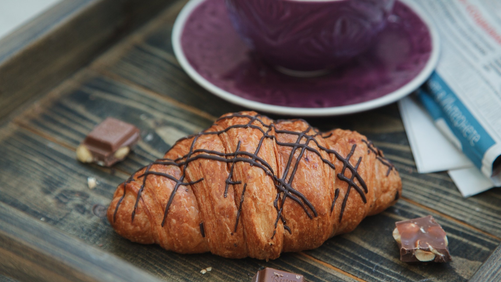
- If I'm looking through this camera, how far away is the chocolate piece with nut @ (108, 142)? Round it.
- about 42 cm
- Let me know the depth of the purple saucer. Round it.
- about 46 cm
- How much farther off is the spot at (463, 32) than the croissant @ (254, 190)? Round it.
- about 13 cm
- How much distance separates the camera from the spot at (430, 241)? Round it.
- about 38 cm
